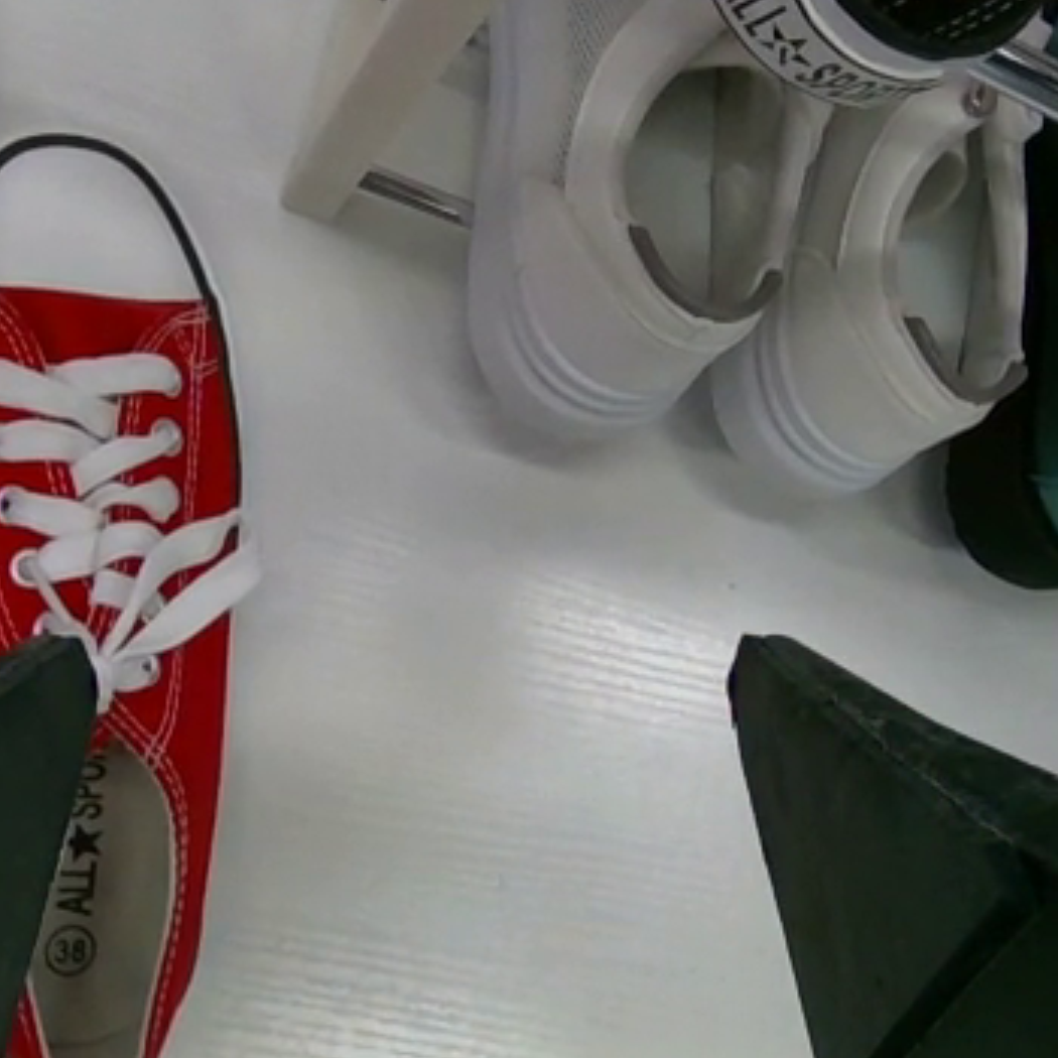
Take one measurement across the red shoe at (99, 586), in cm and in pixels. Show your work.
Actual size ≈ 22.4 cm
Edge pixels: (27, 139), (170, 1026)
Size in the image = √((170 - 27)² + (1026 - 139)²) = 898 px
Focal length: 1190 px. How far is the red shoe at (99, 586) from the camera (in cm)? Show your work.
Distance from the camera = focal length × actual size / size in the image = 1190 × 22.4 / 898 = 29.7 cm
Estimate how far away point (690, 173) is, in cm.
33.9
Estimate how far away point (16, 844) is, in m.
0.126
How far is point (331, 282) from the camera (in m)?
0.373
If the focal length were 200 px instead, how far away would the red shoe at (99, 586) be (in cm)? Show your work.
Distance from the camera = focal length × actual size / size in the image = 200 × 22.4 / 898 = 5.0 cm
